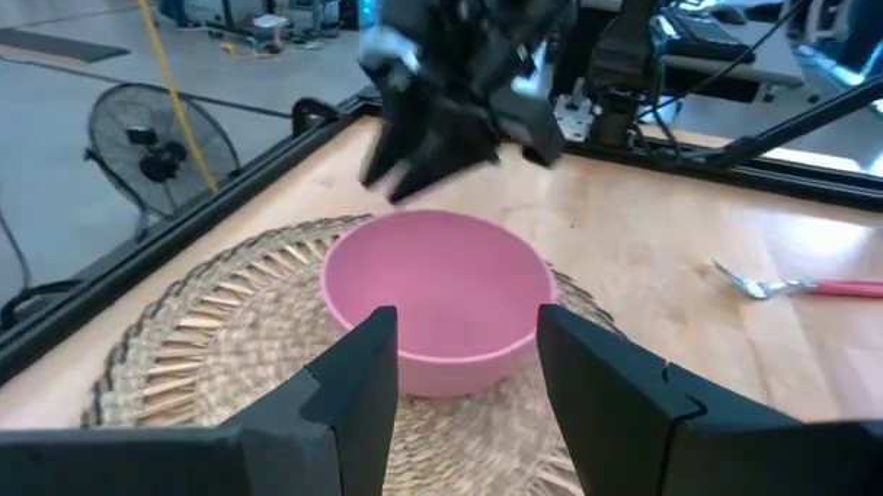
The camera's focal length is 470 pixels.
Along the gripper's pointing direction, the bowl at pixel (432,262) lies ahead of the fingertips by two hundred forty-five millimetres.
